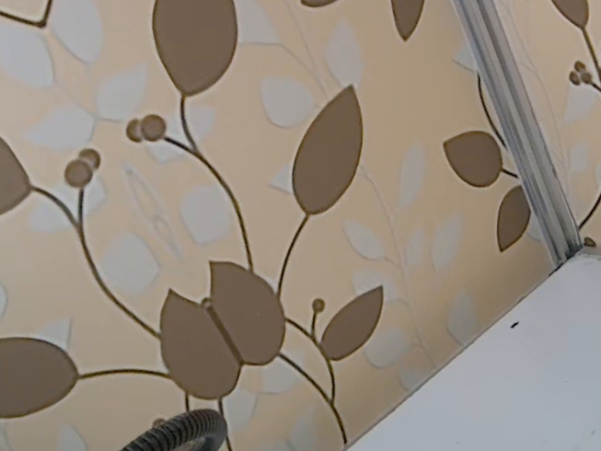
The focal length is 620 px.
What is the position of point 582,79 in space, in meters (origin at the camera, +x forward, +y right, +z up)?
(0.742, 0.330, 0.158)

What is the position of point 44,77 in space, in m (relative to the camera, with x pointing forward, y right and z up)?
(0.637, -0.260, 0.139)

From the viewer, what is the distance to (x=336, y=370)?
78.5 centimetres

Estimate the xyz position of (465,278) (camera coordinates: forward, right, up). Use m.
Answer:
(0.855, 0.228, -0.070)

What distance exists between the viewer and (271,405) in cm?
75.3

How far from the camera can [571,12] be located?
2.329ft

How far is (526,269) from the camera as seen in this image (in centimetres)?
89.8

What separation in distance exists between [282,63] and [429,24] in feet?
0.686

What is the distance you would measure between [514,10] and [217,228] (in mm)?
442

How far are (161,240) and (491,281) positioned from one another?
46.8 cm

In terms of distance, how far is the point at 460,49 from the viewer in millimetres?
828

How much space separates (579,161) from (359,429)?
1.417 feet

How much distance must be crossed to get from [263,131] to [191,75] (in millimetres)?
100

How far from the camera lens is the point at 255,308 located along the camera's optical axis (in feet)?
2.417

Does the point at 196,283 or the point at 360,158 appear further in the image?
the point at 360,158

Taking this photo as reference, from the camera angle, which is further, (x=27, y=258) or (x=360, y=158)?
(x=360, y=158)

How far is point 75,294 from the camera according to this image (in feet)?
2.159

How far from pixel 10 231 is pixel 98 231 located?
8.7 centimetres

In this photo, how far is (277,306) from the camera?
749 mm

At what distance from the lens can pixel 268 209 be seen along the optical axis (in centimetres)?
73.6

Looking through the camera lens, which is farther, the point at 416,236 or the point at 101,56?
the point at 416,236

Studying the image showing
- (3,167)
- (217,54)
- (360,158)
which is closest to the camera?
(3,167)

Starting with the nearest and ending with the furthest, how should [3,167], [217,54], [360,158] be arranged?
[3,167], [217,54], [360,158]
